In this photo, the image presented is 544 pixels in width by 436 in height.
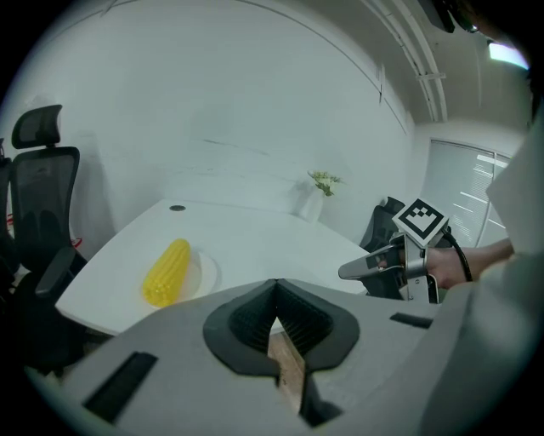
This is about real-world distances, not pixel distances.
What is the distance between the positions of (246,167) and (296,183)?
0.34 metres

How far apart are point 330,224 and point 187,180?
1102 millimetres

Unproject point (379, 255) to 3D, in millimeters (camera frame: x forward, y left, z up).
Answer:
(163, -166, -59)

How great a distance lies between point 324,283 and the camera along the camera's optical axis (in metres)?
0.29

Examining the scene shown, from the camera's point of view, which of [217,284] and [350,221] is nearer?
[217,284]

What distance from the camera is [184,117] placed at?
0.47 metres

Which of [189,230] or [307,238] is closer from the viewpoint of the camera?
[189,230]

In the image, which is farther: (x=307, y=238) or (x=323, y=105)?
(x=323, y=105)

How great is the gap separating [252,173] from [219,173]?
177mm

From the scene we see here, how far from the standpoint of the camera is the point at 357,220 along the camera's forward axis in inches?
48.91

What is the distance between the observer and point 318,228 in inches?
28.42

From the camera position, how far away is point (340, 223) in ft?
3.73

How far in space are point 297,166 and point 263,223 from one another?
1.465 feet

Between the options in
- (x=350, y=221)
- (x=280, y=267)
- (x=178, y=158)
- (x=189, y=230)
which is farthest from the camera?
(x=350, y=221)

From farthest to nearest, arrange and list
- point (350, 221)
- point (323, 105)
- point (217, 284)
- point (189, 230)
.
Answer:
point (350, 221) > point (323, 105) > point (189, 230) > point (217, 284)

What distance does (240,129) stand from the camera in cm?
59.2

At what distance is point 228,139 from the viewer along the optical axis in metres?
0.59

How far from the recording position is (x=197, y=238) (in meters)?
0.35

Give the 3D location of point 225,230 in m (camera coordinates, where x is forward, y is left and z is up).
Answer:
(0.437, 0.169, -0.047)

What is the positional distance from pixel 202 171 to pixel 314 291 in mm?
711

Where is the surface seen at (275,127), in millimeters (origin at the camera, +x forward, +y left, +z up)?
(650, -14, 516)

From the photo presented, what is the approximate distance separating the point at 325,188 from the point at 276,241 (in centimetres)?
47.3

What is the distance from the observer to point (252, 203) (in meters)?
0.76
